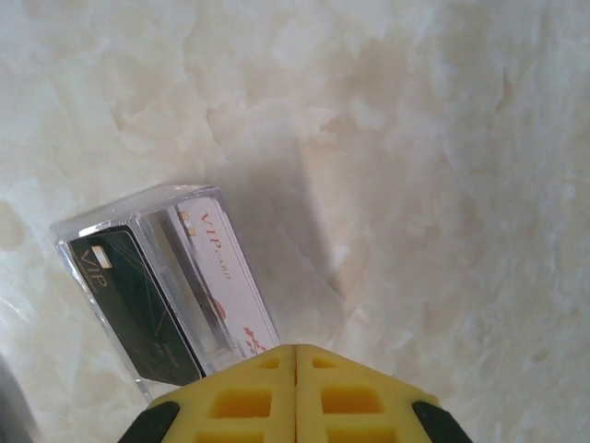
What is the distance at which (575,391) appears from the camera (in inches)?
13.42

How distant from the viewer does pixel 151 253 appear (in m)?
0.147

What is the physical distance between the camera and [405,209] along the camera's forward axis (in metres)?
0.239

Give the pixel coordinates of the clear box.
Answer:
(138, 205)

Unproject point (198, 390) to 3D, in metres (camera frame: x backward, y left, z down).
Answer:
(-0.067, 0.018, 0.031)

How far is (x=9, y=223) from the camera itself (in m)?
0.172

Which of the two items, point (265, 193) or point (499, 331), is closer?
point (265, 193)

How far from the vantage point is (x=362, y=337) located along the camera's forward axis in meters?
0.250

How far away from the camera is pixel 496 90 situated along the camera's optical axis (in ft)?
0.791

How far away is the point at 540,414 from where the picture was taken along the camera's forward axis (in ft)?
1.089

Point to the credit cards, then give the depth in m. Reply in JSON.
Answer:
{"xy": [226, 277], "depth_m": 0.157}

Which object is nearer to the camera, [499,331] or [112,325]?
[112,325]

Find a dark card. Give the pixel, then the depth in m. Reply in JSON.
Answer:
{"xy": [138, 309], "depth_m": 0.167}

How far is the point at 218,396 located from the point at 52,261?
0.157 meters

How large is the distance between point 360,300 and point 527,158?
0.161m

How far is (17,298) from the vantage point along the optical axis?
18.0 centimetres

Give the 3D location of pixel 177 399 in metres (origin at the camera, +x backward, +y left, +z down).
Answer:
(-0.065, 0.021, 0.031)

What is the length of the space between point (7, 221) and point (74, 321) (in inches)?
2.34

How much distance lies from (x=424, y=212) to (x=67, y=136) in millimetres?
211
